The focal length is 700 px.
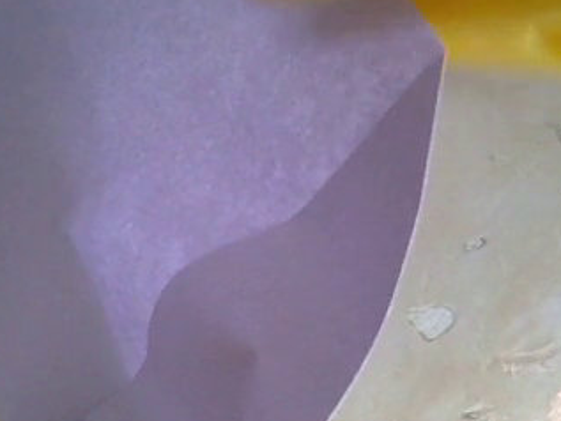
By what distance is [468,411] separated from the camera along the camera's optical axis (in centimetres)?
12.2

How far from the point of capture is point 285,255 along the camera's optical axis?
124 millimetres

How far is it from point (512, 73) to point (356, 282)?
5.1 cm

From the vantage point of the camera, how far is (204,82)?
0.128m

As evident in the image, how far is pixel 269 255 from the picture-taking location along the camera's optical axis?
124 millimetres

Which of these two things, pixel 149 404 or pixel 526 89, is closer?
pixel 149 404

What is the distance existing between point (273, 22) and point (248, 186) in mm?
32

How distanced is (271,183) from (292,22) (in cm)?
3.1

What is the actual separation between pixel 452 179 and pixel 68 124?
70 mm

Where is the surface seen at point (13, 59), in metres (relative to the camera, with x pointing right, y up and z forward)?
(-0.048, 0.027, 0.124)

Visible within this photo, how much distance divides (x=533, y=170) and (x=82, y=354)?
88mm

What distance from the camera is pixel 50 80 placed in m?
0.123

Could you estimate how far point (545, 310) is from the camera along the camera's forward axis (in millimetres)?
128

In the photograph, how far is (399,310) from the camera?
124 mm

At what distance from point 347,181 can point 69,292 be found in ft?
0.175

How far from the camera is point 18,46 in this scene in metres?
0.124

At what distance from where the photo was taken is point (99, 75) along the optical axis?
0.409 ft

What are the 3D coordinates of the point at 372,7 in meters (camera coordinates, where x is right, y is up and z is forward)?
(0.017, 0.039, 0.137)

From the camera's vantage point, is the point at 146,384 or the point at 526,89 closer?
the point at 146,384

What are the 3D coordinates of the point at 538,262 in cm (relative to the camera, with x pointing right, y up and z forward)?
(4.7, -1.0, 13.0)
